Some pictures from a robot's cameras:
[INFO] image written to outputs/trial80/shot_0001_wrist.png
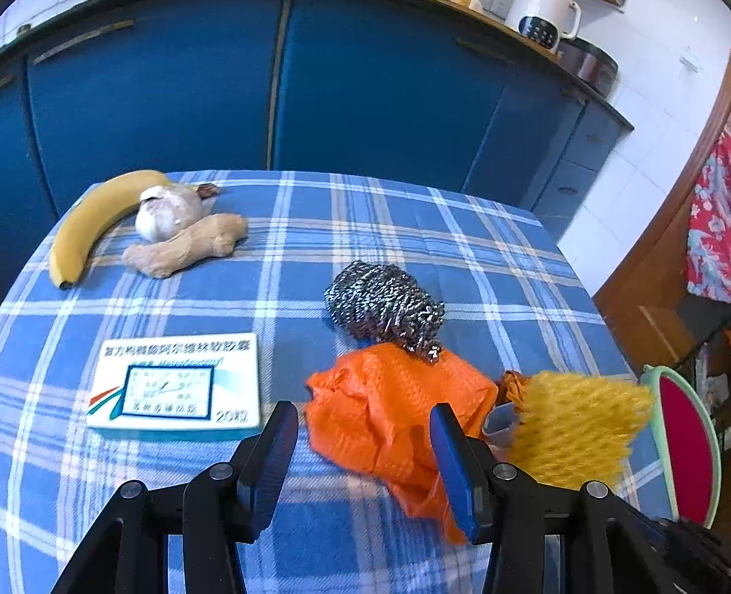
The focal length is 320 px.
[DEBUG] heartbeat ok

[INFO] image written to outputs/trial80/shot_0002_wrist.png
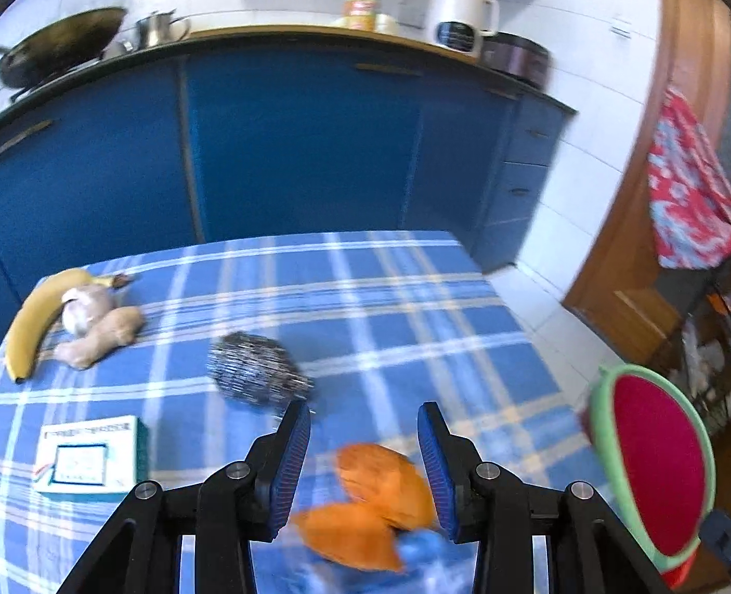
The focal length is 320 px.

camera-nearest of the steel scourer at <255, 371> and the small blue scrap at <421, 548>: small blue scrap
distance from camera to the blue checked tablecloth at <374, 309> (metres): 0.264
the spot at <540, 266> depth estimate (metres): 1.290
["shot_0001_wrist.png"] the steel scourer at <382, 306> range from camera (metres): 0.162
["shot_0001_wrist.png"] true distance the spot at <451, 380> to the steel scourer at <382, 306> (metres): 0.052
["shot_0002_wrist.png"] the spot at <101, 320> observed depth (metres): 0.194
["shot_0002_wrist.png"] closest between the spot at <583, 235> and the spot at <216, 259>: spot at <216, 259>
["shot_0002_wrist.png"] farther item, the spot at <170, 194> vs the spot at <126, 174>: spot at <170, 194>
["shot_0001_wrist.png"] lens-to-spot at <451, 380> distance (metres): 0.159
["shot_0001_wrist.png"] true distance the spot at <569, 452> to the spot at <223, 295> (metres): 0.201
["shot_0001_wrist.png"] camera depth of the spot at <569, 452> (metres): 0.094
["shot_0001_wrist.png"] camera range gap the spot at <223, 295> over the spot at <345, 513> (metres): 0.069
